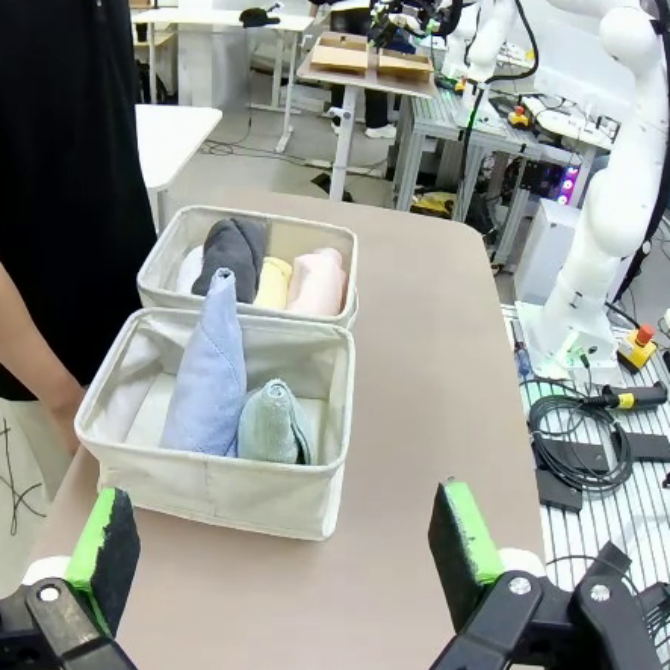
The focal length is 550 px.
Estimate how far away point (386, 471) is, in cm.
66.7
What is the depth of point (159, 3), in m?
3.36
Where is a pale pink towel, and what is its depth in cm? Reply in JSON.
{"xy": [318, 285], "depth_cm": 76.6}
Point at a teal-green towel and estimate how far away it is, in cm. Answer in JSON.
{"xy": [274, 428], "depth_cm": 51.6}
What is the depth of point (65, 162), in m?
0.57
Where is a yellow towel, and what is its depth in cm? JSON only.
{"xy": [277, 272], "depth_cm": 82.7}
